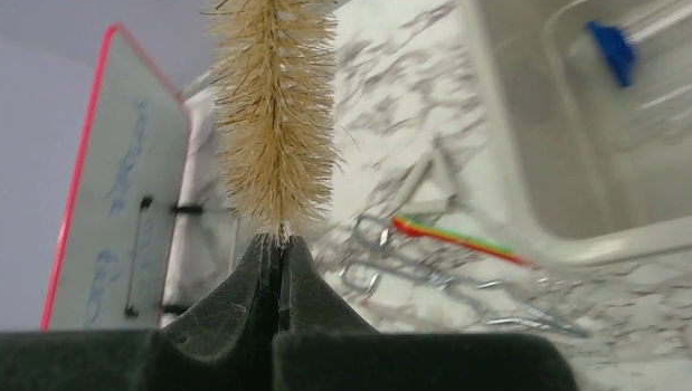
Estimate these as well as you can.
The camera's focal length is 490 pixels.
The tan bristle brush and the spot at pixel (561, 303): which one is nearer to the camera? the tan bristle brush
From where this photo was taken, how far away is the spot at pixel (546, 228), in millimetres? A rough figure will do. 241mm
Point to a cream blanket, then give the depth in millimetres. I'd need a view that shows the cream blanket, and this one doesn't.
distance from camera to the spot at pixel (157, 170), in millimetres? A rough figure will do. 644mm
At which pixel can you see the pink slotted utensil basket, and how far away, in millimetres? The camera can't see the pink slotted utensil basket from here.
